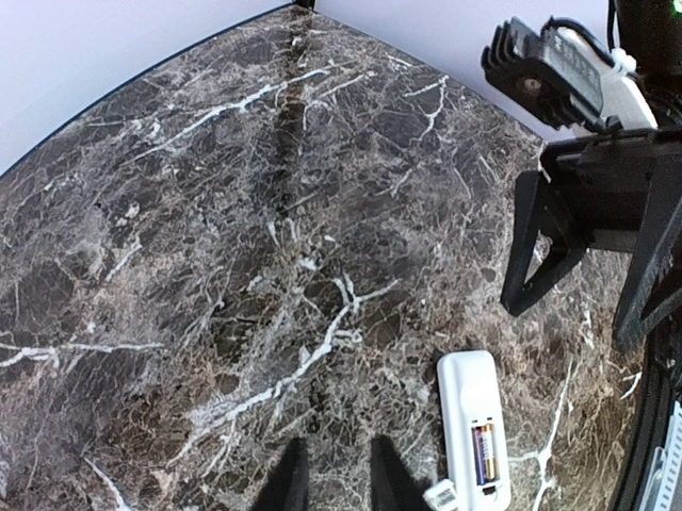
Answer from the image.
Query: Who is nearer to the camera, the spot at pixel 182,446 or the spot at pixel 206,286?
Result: It's the spot at pixel 182,446.
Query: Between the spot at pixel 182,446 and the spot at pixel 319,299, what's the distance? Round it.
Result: approx 15 cm
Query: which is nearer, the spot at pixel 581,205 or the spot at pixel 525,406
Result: The spot at pixel 581,205 is in front.
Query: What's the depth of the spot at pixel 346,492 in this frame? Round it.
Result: Somewhere near 22 cm.
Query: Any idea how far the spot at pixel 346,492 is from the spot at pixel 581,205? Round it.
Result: Approximately 24 cm.
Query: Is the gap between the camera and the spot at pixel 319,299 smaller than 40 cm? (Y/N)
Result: Y.
